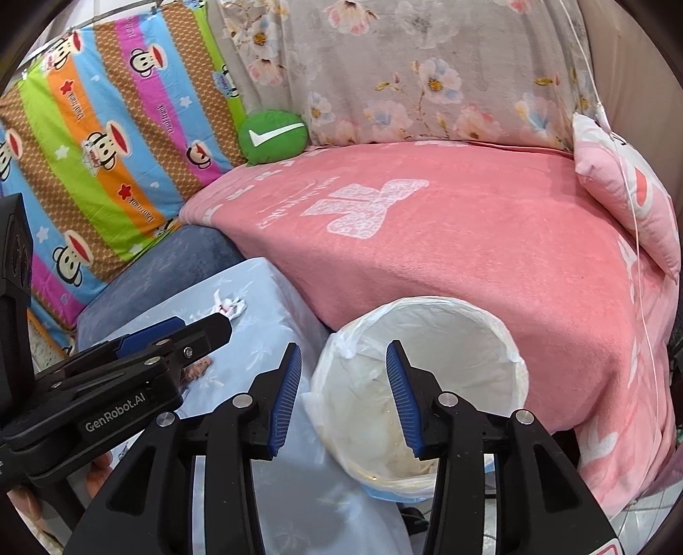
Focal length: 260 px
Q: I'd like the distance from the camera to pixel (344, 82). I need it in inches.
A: Depth: 32.3 inches.
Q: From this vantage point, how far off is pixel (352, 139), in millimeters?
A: I'd estimate 1072 millimeters.
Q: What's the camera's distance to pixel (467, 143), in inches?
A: It's roughly 29.4 inches from the lens.
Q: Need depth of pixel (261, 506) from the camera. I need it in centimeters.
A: Approximately 20.0 centimeters.
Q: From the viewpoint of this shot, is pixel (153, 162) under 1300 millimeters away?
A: yes
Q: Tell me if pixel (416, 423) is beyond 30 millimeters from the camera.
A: yes
